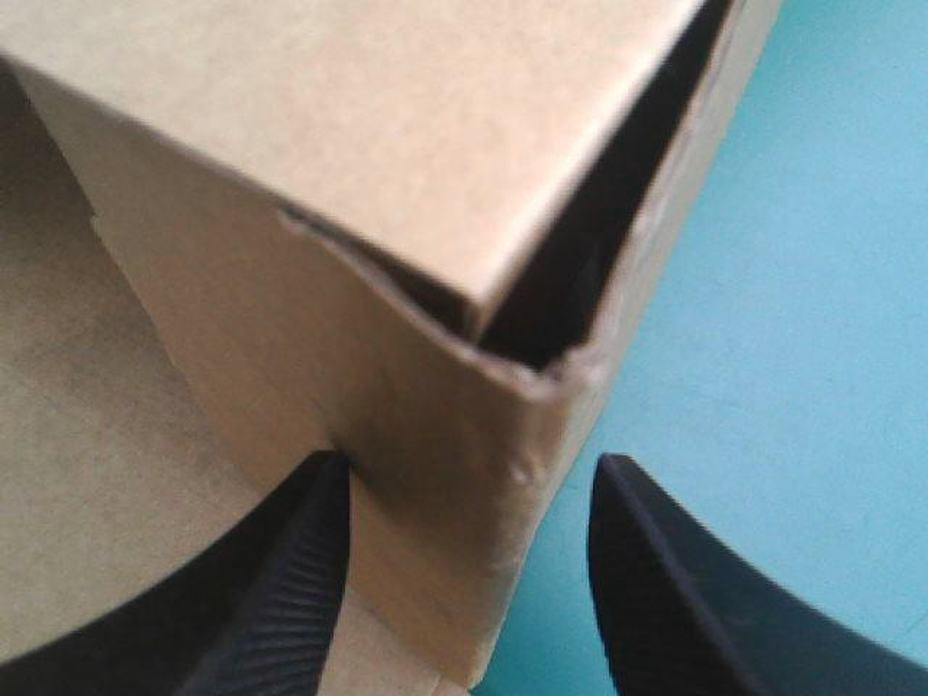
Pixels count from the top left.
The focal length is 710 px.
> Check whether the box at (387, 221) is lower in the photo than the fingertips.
No.
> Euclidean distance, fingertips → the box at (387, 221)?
I estimate 6.3 centimetres.
